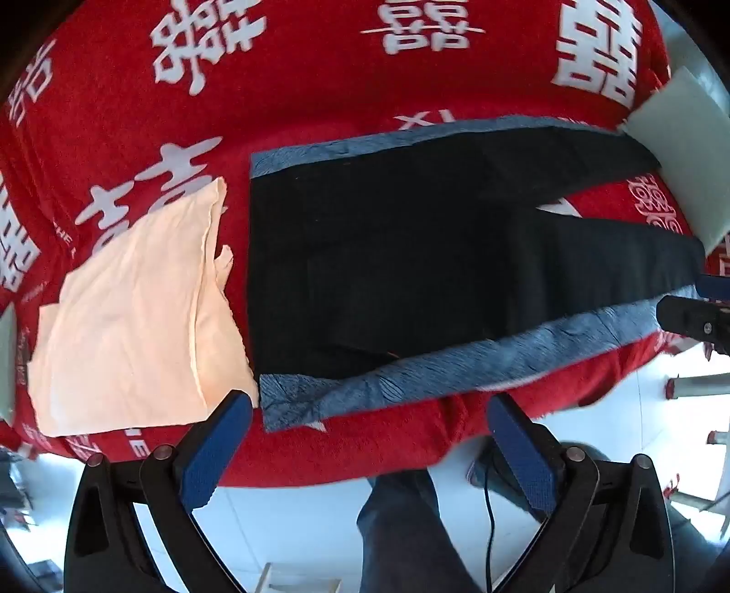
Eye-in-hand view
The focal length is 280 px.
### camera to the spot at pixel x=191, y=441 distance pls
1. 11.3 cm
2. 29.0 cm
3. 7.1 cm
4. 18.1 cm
3.

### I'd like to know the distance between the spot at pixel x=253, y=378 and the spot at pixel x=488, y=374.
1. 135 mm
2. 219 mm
2.

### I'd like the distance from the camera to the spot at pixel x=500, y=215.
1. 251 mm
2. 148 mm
1.

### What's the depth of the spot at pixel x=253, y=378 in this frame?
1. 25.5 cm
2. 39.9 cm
1.

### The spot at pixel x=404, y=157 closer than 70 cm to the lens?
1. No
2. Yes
2.

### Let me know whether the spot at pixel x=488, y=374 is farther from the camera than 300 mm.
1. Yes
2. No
2.

